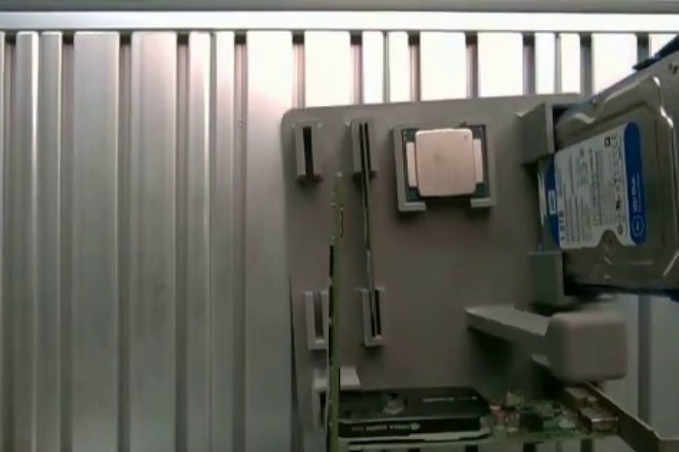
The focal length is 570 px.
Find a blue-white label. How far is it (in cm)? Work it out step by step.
Pixel: (607, 198)
Edge pixels: (588, 139), (596, 245)
Span in the image = sqrt((596 - 588)**2 + (245 - 139)**2) = 106 px
Physical span ~ 5.8 cm
Distance from the camera = focal length * physical span / span in the image = 570 * 5.8 / 106 = 31.2 cm
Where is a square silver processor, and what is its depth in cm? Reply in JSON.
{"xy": [448, 162], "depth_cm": 36.6}
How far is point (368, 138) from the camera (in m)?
0.36
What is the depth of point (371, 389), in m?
0.38
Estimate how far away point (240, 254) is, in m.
0.39
